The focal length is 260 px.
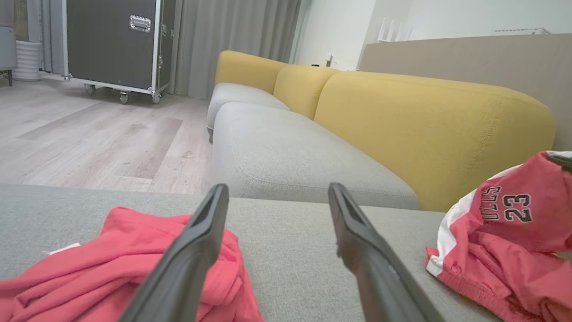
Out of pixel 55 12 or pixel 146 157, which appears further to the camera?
pixel 55 12

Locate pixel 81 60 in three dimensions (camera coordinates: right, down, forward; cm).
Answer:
(-164.7, -81.5, 198.2)

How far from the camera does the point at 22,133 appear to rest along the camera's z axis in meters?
1.22

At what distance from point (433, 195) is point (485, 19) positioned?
1.11 metres

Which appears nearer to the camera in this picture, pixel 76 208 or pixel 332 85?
pixel 76 208

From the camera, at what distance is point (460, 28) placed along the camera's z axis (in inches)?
55.70

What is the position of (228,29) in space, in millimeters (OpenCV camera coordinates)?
(-697, -1601, 3149)

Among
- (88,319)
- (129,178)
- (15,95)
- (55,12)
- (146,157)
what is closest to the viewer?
(88,319)

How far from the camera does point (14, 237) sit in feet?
0.75

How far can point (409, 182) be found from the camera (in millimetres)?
847

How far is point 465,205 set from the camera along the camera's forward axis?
0.35 meters

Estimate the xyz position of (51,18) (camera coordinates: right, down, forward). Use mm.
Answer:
(-2521, -1542, 2607)

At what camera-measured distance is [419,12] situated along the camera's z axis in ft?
5.63

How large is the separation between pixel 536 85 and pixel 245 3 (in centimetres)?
309.6

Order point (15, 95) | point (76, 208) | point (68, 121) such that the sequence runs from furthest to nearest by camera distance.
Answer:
point (15, 95) → point (68, 121) → point (76, 208)

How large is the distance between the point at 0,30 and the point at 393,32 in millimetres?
2833

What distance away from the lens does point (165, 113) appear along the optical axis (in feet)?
7.22

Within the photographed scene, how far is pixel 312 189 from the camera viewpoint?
622 millimetres

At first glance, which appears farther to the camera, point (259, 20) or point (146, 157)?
point (259, 20)

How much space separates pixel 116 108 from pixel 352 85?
182.5 cm

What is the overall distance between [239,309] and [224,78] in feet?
8.80

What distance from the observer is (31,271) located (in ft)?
0.52

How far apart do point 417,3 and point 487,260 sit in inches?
77.17
